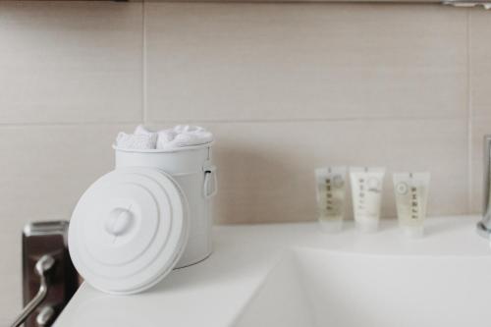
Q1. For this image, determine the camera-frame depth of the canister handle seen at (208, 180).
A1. 96.0 cm

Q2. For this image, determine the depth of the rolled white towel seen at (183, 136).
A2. 94.0 cm

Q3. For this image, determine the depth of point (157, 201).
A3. 87.1 cm

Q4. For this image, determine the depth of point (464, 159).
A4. 111.2 cm

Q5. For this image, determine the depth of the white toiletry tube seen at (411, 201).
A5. 101.7 cm

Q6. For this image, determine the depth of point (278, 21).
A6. 107.2 cm

